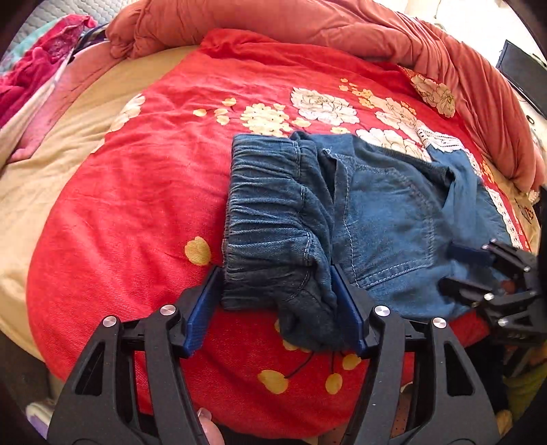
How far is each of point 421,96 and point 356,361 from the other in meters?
0.656

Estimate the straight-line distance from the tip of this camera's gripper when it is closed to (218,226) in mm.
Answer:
46

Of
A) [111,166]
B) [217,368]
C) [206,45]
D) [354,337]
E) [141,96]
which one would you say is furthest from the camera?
[206,45]

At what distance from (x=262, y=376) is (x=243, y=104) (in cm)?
28.0

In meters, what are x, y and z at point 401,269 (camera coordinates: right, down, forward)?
(0.088, 0.035, 0.122)

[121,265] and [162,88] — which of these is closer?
[121,265]

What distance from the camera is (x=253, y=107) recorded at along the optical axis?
0.245m

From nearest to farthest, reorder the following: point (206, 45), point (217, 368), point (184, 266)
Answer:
1. point (217, 368)
2. point (184, 266)
3. point (206, 45)

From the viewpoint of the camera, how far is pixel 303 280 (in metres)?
0.097

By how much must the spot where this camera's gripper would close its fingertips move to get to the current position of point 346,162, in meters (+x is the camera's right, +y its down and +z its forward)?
(0.059, -0.079, 0.027)

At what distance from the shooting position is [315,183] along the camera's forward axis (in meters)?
0.125

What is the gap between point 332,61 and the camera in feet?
1.299

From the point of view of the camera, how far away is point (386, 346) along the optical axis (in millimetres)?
53

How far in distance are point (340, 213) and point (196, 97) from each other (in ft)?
0.786

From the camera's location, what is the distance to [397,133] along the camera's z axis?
282mm

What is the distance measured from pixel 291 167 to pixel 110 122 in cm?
29.4

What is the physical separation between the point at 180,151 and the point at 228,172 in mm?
54

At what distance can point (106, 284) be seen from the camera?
9.3cm

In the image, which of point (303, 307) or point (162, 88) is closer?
point (303, 307)

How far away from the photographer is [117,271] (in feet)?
0.339

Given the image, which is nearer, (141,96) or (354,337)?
(354,337)

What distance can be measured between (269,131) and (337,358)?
0.710ft

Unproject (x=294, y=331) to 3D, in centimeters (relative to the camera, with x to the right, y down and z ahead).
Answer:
(1.1, 5.9, 9.9)

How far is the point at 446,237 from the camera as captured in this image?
140 mm

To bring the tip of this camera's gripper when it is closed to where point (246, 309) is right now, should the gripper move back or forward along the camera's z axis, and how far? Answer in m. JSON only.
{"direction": "back", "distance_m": 0.024}

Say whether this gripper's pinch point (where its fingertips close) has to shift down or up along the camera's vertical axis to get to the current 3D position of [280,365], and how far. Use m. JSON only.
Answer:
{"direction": "down", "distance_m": 0.045}

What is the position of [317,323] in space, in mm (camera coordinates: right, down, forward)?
(22, 51, 92)
